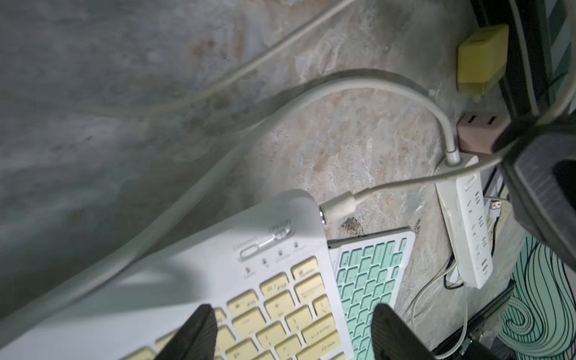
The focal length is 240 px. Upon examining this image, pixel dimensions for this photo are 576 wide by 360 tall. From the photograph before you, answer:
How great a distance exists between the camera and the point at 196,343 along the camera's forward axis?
77 mm

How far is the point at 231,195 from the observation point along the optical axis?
0.145 meters

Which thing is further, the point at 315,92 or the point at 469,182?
the point at 469,182

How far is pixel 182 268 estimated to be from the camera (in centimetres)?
10.8

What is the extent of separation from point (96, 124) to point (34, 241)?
5.4 centimetres

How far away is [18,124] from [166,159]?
2.04 inches

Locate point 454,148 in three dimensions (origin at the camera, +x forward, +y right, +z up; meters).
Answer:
(0.244, 0.174, 0.030)

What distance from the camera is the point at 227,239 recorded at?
110mm

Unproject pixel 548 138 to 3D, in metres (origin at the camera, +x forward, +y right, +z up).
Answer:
(0.091, 0.103, 0.015)

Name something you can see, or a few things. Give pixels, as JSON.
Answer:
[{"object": "thin white cable", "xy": [391, 185]}, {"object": "white plug", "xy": [338, 205]}]

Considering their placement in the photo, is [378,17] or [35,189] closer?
[35,189]

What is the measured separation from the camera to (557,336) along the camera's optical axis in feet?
1.941

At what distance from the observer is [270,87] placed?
0.459 feet

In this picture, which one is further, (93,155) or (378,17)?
(378,17)

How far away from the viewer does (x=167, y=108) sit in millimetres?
117

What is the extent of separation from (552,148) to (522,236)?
668mm

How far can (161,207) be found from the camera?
0.415ft

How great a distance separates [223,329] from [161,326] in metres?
0.030
